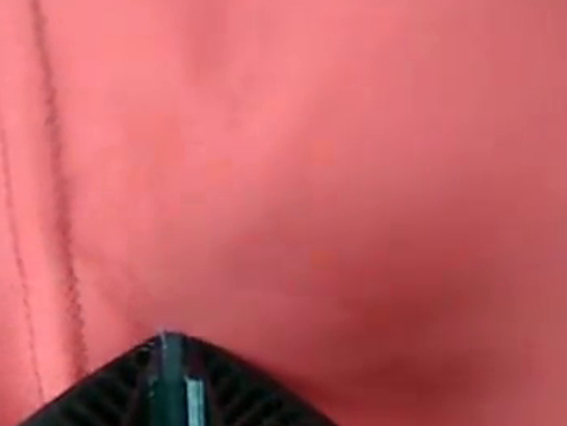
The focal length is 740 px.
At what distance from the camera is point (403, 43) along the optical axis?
0.105 m

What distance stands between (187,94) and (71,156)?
19 mm

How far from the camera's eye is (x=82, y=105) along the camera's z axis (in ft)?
0.344

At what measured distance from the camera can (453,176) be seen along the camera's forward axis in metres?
0.112

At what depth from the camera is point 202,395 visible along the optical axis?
0.110 m

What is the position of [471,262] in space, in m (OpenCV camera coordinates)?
(0.029, 0.008, 0.118)

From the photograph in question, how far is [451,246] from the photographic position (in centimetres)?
11.7

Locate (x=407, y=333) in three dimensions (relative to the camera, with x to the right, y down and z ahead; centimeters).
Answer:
(2.0, 1.9, 12.2)

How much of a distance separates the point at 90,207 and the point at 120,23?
27 millimetres

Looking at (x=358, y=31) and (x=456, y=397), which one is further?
(x=456, y=397)

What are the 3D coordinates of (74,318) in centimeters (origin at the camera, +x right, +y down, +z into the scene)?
(-3.3, 1.7, 11.6)

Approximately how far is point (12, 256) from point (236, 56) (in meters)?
0.046

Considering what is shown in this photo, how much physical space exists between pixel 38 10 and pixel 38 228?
0.104ft

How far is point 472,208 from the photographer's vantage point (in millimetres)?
114

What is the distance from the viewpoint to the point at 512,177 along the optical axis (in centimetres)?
11.3

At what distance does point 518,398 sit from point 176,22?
0.082 metres

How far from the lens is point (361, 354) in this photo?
0.122 m

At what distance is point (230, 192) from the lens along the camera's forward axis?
0.111 metres
